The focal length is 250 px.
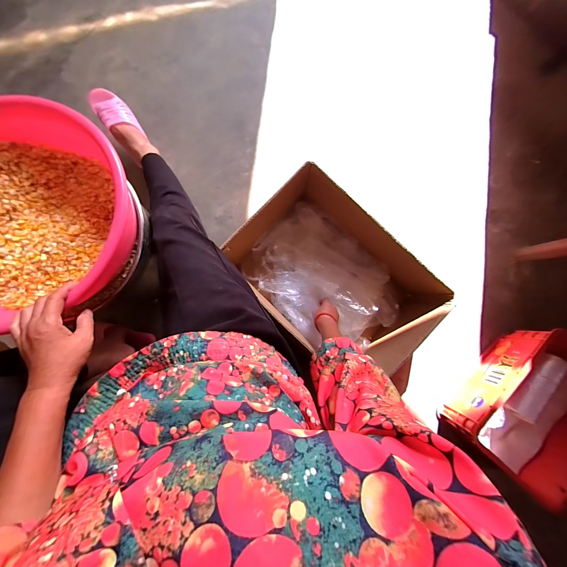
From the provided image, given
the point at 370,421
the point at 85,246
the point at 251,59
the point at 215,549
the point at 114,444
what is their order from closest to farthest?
the point at 215,549
the point at 370,421
the point at 114,444
the point at 85,246
the point at 251,59

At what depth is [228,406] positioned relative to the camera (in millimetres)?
289

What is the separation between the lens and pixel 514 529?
0.146 meters

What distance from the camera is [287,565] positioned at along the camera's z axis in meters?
0.134

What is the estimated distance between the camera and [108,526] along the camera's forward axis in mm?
158

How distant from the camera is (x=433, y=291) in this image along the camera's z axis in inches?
24.12

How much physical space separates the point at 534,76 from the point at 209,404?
1.399 meters

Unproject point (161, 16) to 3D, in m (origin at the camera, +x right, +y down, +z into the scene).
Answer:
(-0.404, -0.880, 0.840)

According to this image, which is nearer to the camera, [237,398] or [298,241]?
[237,398]

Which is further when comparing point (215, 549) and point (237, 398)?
point (237, 398)

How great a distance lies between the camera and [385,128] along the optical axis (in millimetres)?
1116

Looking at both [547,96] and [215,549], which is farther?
[547,96]

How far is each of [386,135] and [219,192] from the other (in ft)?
2.681

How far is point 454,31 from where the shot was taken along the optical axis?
89.0cm

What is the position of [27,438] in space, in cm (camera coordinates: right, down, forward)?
(-28.5, 17.3, 28.3)

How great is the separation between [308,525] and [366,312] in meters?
0.602

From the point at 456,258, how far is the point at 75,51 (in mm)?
1487

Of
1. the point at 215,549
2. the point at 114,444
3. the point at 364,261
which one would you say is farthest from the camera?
the point at 364,261

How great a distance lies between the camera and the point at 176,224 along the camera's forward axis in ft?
1.633

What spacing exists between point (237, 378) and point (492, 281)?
2.911 feet

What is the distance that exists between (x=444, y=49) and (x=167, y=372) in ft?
4.362

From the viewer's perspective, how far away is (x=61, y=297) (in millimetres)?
349

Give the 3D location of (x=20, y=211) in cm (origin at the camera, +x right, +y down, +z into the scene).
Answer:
(-47.7, -13.1, 46.1)
